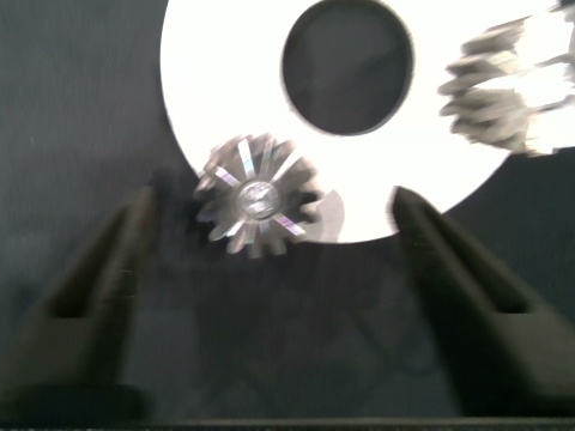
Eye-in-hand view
the larger straight-toothed gear at x=255, y=190 width	37 mm
the larger straight-toothed gear at x=255, y=190 depth	128 mm
